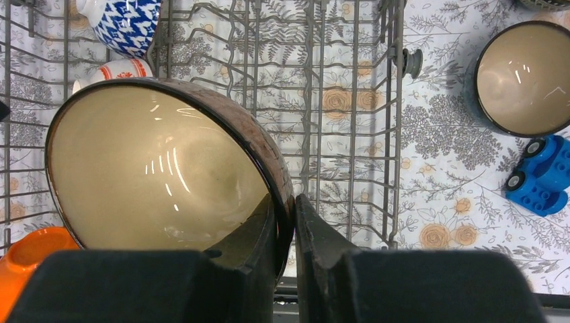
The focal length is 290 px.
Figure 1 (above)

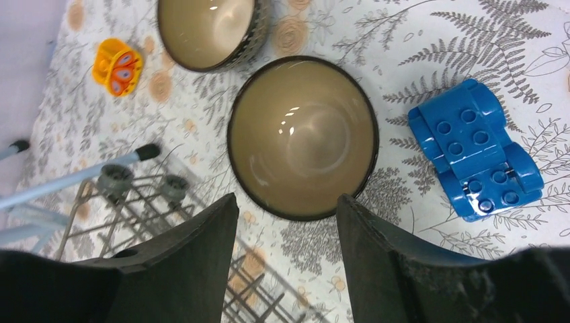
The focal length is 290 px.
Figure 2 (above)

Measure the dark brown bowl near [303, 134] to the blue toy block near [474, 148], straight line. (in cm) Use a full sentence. The straight-line distance between the dark brown bowl near [303, 134] and the blue toy block near [474, 148] is 13.8 cm.
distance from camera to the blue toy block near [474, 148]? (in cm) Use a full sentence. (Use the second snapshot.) From the lens, the blue toy block near [474, 148] is about 19.3 cm away.
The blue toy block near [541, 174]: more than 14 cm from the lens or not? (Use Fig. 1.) Yes.
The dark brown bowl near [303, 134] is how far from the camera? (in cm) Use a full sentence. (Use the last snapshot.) By my estimate, the dark brown bowl near [303, 134] is 27.4 cm from the camera.
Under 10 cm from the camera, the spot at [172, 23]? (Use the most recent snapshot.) No.
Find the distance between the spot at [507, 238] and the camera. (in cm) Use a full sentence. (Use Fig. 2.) The estimated depth of the spot at [507, 238] from the camera is 22.0 cm.
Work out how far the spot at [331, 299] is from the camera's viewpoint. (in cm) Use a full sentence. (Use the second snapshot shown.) The range from the camera to the spot at [331, 299] is 28.9 cm.
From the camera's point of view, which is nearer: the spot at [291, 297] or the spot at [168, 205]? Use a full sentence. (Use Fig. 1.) From the camera's viewpoint, the closer of the spot at [291, 297] and the spot at [168, 205] is the spot at [168, 205].
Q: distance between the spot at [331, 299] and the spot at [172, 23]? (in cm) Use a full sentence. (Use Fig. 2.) Measured in 3D, the distance from the spot at [331, 299] to the spot at [172, 23] is 30.9 cm.
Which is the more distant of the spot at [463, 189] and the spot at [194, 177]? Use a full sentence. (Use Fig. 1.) Depth comparison of the spot at [463, 189] and the spot at [194, 177]: the farther is the spot at [463, 189].
